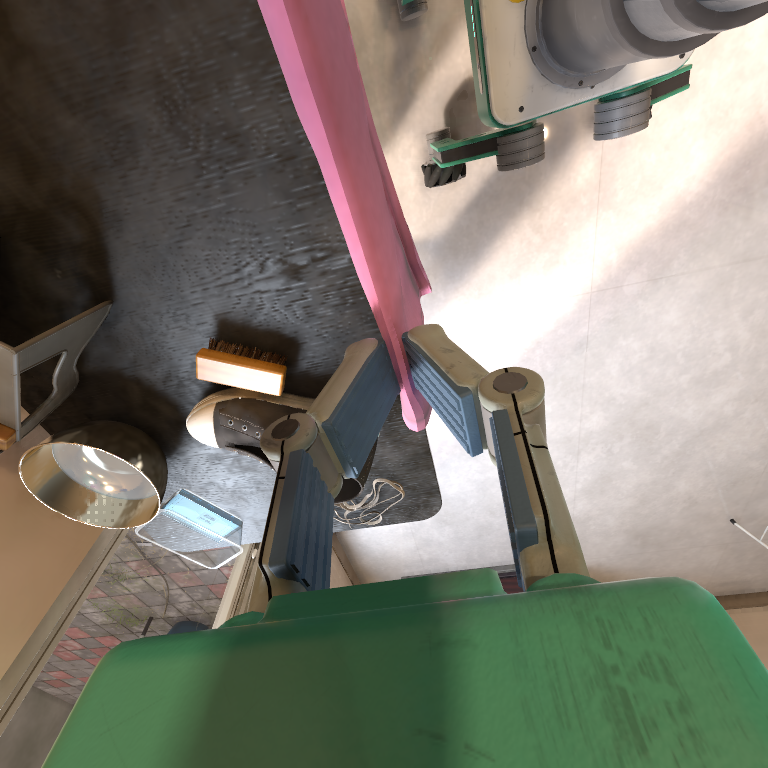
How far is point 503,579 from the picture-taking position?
2114 mm

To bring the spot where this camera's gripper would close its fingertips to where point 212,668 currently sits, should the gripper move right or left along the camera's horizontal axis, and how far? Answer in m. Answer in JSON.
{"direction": "left", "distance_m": 0.025}

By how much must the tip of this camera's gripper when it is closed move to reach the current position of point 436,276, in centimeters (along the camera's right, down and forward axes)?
(15.9, -33.4, 107.6)

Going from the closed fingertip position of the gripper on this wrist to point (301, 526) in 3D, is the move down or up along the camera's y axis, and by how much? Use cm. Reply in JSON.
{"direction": "down", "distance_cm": 3.2}

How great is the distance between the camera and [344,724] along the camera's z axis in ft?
0.115

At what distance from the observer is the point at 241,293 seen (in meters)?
0.483

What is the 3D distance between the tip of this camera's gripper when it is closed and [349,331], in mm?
394

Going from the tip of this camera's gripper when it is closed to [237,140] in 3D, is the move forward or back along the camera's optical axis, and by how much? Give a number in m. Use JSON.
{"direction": "forward", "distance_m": 0.262}

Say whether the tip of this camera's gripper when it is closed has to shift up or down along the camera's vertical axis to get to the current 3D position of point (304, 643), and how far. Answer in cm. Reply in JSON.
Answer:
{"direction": "down", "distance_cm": 3.1}

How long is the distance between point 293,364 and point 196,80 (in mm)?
319

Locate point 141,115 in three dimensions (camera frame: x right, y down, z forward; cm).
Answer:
(-23.8, -26.4, 37.7)

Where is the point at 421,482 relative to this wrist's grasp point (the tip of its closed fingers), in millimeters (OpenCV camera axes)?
(61, 179, 557)

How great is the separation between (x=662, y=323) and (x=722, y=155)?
0.488 metres

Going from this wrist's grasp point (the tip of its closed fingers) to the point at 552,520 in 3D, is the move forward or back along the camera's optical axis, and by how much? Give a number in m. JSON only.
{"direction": "back", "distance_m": 0.061}

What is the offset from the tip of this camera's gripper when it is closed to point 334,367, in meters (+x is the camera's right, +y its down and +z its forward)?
(-0.076, -0.020, 0.418)

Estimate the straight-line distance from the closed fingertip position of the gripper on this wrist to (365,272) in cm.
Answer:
3.5

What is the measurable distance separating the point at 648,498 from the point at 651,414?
1.794 feet

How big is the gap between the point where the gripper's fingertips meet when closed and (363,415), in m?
0.022

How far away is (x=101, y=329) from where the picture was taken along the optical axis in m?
0.514

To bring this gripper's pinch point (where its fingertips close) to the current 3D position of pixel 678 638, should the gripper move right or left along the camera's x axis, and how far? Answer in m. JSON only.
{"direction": "right", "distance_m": 0.020}
